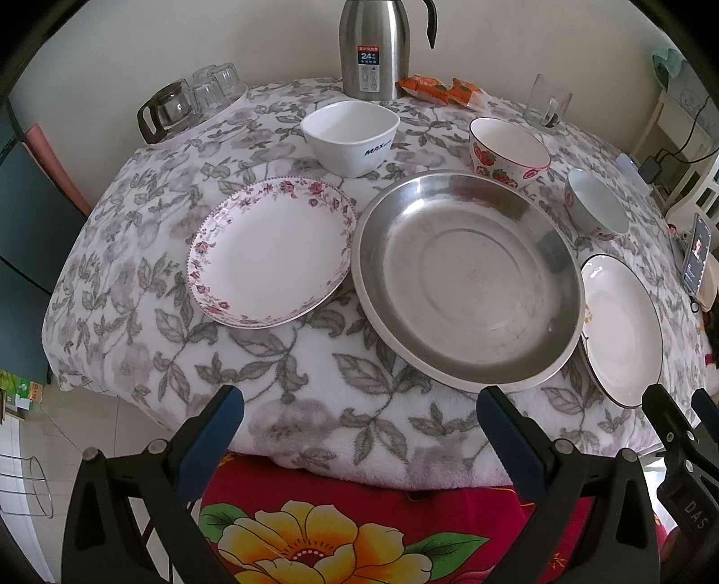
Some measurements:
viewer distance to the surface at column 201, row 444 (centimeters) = 7.0
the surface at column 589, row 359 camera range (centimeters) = 20.2
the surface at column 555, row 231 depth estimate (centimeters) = 23.6
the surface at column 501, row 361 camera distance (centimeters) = 22.0
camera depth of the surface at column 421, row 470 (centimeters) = 18.7
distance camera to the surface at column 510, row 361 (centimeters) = 21.8
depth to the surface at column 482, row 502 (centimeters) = 16.4
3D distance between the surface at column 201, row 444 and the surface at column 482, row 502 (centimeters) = 20.9
